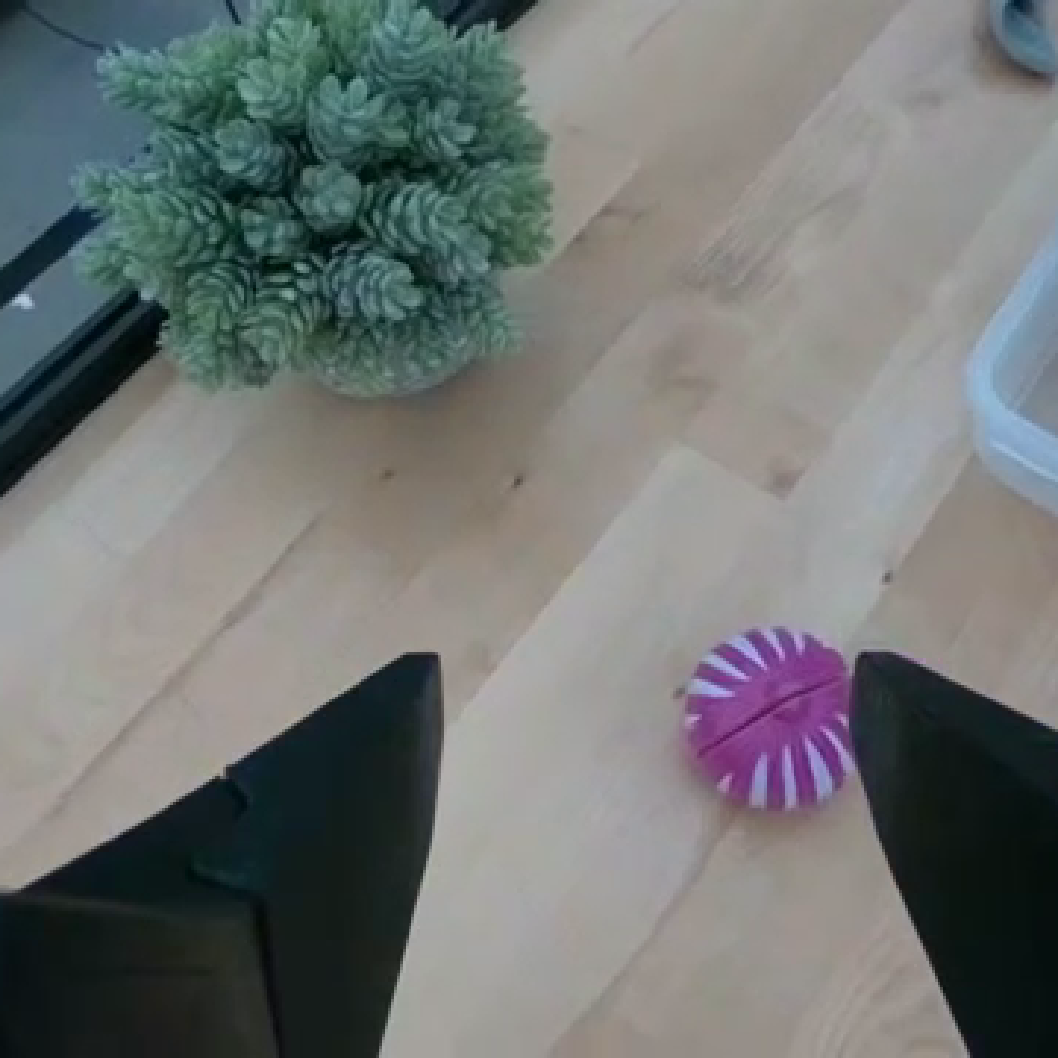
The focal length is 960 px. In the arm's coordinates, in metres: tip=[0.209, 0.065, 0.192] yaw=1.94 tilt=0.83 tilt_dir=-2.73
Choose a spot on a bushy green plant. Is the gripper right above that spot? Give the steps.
Bushy green plant: at (321, 207)
Spot straight below the gripper: (636, 906)
Gap right in the image ≈ -0.084 m
Gap up in the image ≈ 0.171 m
Image right, in the arm's axes = (cos(yaw), sin(yaw)) = (cos(1.94), sin(1.94)) = (-0.361, 0.933)
Image up, in the arm's axes = (-sin(yaw), cos(yaw)) = (-0.933, -0.361)
Move = gap right × image right + gap up × image up = -0.084 × (-0.361, 0.933) + 0.171 × (-0.933, -0.361) = (-0.129, -0.140) m
Target = tip + move = (0.209, 0.065) + (-0.129, -0.140) = (0.080, -0.075) m
Distance to move = √((-0.129)² + (-0.140)²) = 0.190 m
Lined up (within 0.02 m)? 0.190 ≥ 0.02, so no
